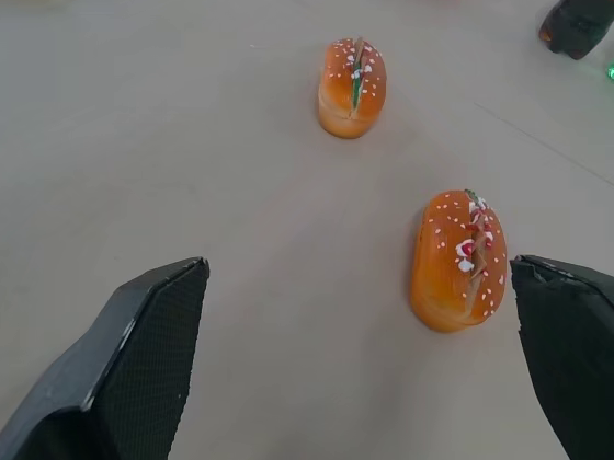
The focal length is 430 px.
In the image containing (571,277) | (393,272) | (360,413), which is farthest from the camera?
(393,272)

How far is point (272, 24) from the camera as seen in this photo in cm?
35.9

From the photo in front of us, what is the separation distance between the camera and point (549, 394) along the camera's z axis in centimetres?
8.0

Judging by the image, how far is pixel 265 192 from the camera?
0.243 m

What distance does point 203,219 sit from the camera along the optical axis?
220 millimetres

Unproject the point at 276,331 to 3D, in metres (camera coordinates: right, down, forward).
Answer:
(-0.013, 0.044, 0.190)

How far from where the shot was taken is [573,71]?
0.452 meters

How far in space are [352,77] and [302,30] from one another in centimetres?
13.1

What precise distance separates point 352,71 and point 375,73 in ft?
0.061

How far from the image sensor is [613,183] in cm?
33.5

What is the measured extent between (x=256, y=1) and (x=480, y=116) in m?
0.219

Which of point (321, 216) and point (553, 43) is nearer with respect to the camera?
point (321, 216)

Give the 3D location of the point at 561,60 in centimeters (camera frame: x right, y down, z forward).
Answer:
(28.3, -18.8, 46.4)

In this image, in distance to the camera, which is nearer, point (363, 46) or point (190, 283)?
point (190, 283)

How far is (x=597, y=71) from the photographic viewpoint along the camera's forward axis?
0.468 m

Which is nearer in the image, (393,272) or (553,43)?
(393,272)

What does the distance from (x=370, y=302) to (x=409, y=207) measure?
3.00 inches

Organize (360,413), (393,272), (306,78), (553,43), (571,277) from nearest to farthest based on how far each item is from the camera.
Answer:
1. (571,277)
2. (360,413)
3. (393,272)
4. (306,78)
5. (553,43)

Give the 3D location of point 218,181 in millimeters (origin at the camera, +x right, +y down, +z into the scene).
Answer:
(-48, -27, 239)

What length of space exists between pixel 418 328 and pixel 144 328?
169 mm

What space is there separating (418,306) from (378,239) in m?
0.047

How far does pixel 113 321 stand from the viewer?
0.068m

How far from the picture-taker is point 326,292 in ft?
0.696
